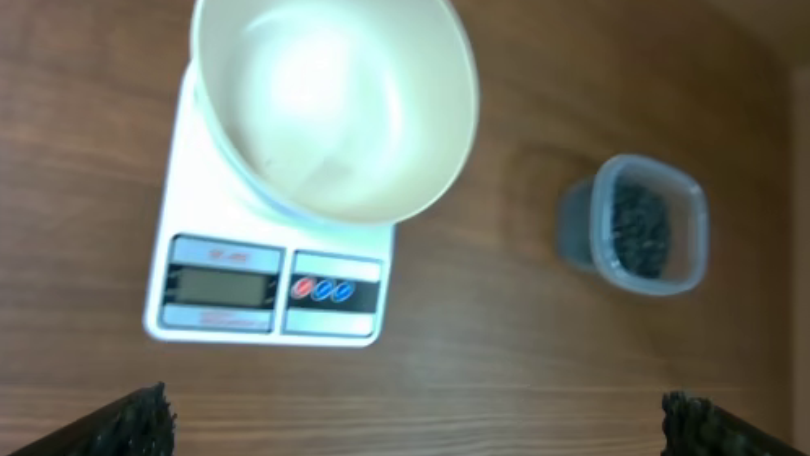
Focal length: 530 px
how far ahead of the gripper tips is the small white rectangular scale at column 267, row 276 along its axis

approximately 8.5 inches

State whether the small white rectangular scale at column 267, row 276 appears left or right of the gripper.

left

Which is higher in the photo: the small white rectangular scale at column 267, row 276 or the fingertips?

the small white rectangular scale at column 267, row 276

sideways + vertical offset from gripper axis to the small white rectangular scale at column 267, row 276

left 4.0 inches / down 3.9 inches

